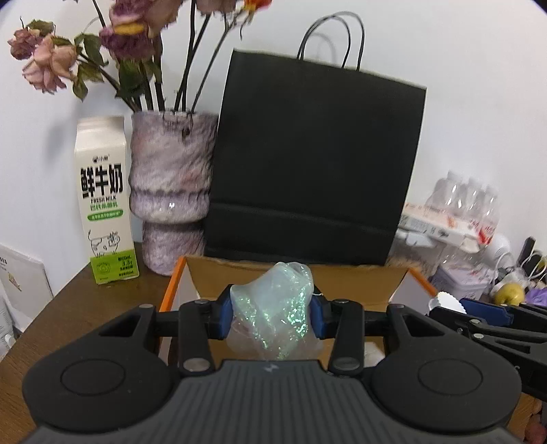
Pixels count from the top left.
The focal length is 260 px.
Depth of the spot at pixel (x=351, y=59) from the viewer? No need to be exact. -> 34 cm
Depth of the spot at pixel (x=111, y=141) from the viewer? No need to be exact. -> 27 cm
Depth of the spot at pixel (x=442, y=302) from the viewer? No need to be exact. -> 17 cm
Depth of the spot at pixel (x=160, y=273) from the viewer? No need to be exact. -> 37 cm
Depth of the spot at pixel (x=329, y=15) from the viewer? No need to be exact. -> 30 cm
